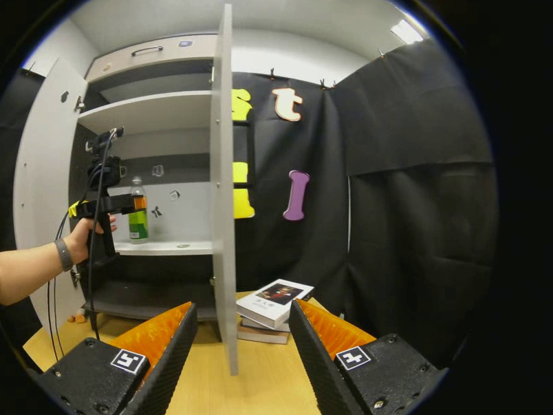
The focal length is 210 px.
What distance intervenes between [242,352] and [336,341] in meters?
0.490

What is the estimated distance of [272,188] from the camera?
1.087 meters

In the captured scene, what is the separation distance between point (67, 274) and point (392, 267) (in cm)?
137.3

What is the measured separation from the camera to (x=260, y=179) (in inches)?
41.91

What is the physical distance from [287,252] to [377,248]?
515 millimetres

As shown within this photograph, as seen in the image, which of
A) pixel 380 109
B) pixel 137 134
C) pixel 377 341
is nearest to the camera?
pixel 377 341

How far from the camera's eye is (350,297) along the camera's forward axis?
1.134m

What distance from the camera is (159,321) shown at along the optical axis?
95 mm

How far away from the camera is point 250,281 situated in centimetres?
105.1

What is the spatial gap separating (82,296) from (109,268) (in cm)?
27.3

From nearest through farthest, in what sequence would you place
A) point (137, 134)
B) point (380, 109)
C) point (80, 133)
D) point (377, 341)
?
point (377, 341), point (80, 133), point (137, 134), point (380, 109)

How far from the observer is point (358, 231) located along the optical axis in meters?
1.140

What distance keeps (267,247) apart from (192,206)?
0.499 m

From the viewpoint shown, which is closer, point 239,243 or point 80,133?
point 80,133

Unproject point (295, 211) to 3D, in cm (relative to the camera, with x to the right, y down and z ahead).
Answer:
(10.4, 2.4, 113.8)

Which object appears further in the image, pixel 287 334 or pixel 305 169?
pixel 305 169

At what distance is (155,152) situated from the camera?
0.682 metres

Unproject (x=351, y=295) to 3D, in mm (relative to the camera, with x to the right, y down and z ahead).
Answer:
(501, 595, 1135)

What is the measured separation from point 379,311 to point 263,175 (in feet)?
3.519

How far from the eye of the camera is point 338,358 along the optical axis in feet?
0.209

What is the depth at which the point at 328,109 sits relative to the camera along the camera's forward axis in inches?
47.62

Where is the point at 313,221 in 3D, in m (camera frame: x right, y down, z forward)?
(0.217, 0.089, 1.182)

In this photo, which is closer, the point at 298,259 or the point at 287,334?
the point at 287,334
